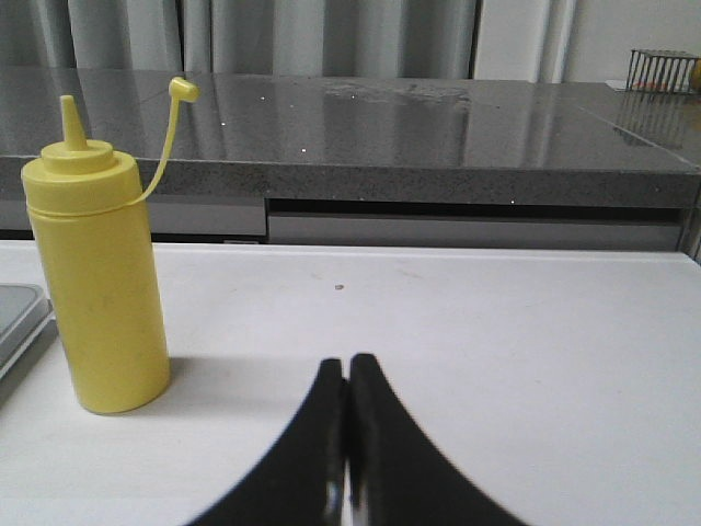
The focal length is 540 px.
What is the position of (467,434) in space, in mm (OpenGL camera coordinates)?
(78, -119, -351)

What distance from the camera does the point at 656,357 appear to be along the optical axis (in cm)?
42.9

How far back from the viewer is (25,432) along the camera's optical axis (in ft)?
1.130

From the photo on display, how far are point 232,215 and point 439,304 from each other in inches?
9.84

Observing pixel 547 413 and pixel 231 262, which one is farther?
pixel 231 262

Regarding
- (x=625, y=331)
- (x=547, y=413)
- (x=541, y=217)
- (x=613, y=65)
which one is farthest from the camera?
(x=613, y=65)

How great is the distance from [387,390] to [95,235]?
0.844 feet

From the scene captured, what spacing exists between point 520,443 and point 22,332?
1.164 feet

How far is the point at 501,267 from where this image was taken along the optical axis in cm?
56.3

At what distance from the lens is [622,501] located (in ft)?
1.008

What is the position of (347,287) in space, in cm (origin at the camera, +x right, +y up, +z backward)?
(0.0, -3.6, -52.0)

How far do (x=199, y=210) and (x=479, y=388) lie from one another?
35.7 cm

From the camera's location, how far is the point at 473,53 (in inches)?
43.49

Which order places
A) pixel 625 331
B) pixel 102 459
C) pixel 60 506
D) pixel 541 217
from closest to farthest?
pixel 60 506
pixel 102 459
pixel 625 331
pixel 541 217

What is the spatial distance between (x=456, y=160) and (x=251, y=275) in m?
0.248

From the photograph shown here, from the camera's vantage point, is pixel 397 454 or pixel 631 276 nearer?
pixel 397 454

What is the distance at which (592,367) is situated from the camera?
0.416 metres

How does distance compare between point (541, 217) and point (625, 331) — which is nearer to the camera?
point (625, 331)

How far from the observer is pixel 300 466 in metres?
0.074

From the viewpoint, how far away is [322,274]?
54.1 cm

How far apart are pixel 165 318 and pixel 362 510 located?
1.353 feet

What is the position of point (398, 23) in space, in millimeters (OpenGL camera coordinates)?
(101, 450, -1076)

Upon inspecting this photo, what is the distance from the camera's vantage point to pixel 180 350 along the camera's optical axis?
1.397ft
